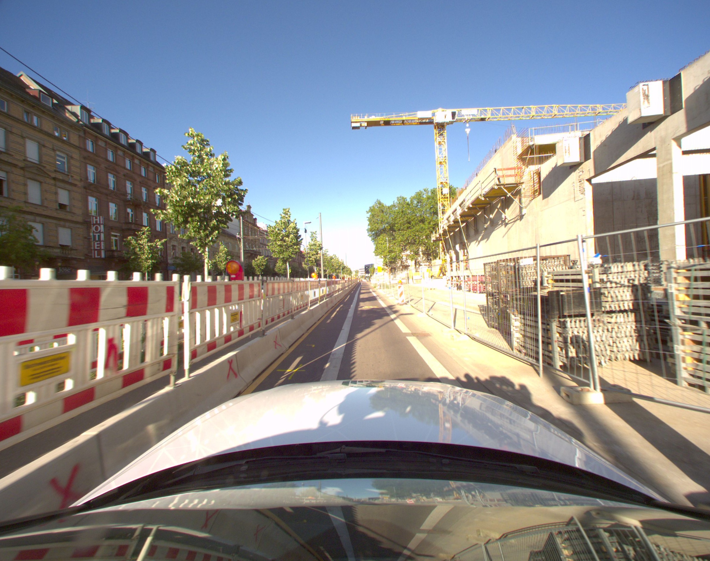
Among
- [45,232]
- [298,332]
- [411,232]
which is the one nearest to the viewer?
[298,332]

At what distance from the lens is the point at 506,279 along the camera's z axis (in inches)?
266

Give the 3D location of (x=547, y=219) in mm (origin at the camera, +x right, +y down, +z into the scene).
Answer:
(10713, -3363, 15166)

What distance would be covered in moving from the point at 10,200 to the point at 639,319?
39464 mm

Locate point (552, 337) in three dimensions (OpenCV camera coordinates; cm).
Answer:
(309, 92, 427)

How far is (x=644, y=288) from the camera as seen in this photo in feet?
14.0

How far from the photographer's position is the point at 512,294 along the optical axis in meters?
5.08

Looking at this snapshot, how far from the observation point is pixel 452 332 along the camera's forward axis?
7.43 metres

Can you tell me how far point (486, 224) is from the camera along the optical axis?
955 inches

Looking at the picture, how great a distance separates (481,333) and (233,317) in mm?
6141

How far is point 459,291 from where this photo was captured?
76.9 ft

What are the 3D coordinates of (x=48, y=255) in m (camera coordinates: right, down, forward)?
(-24.12, -1.77, 20.59)

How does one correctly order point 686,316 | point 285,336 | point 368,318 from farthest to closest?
point 368,318 → point 285,336 → point 686,316

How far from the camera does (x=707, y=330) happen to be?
3.19 m

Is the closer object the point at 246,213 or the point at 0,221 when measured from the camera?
the point at 246,213

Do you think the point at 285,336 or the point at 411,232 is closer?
the point at 285,336

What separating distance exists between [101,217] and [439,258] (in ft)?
208

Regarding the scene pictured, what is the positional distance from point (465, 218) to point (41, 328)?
29.0 meters

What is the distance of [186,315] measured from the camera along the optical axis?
9.45 ft

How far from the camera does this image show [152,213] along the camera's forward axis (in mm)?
7961

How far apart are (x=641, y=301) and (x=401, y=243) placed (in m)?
64.3

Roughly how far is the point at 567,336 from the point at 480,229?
80.9 ft

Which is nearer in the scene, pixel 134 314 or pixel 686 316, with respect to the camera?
pixel 134 314
